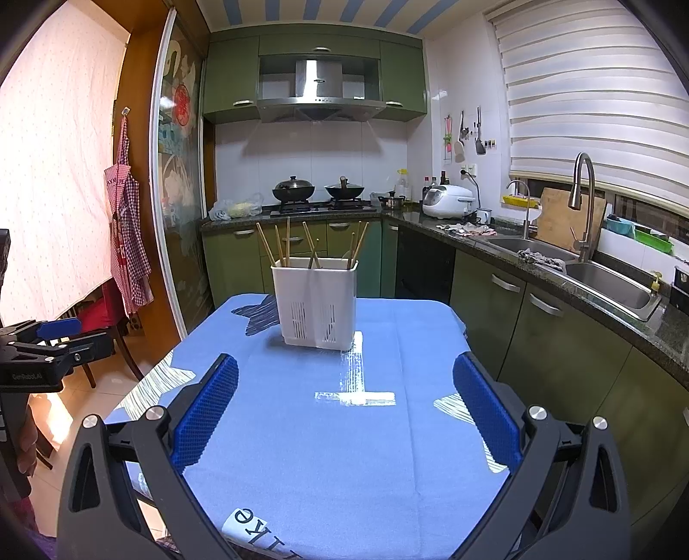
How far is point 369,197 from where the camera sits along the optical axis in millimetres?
2328

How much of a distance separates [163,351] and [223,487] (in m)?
1.441

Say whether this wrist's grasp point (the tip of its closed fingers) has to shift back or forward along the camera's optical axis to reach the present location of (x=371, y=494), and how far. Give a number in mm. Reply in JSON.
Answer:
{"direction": "forward", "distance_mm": 91}

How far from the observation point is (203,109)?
143.4 cm

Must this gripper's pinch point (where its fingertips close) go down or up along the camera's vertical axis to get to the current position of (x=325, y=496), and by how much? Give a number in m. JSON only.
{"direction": "down", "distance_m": 0.193}

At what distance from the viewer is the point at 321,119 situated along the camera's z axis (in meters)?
1.943

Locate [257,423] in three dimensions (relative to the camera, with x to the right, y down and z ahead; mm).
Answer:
(-117, 192, 317)

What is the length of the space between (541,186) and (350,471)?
1.595 metres

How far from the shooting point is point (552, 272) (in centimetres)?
61.9

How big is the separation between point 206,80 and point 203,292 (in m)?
1.614

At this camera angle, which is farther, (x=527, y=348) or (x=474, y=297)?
(x=474, y=297)

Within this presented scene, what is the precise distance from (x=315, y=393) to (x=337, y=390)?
3.3 cm

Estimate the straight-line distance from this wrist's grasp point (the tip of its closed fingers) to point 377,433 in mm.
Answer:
239

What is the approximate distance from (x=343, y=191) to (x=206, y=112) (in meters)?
1.232

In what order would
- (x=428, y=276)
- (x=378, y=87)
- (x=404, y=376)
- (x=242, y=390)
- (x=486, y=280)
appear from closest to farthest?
(x=242, y=390) → (x=404, y=376) → (x=486, y=280) → (x=428, y=276) → (x=378, y=87)

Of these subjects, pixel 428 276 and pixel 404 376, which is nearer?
pixel 404 376

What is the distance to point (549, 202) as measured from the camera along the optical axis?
98.7cm

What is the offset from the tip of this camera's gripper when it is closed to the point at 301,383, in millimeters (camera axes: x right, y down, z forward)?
(-66, 121, 271)

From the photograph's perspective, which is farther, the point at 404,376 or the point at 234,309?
the point at 234,309

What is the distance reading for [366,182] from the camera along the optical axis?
2.279m

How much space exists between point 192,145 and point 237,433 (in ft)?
6.050

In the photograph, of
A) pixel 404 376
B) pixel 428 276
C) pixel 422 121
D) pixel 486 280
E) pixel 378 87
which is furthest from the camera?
pixel 422 121

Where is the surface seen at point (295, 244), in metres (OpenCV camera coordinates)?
(-0.322, -0.278, 1.790)

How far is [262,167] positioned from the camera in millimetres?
2041

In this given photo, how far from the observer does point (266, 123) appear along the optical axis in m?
1.904

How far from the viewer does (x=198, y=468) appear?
232 mm

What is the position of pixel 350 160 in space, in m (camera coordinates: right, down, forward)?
(0.069, -1.106, 2.177)
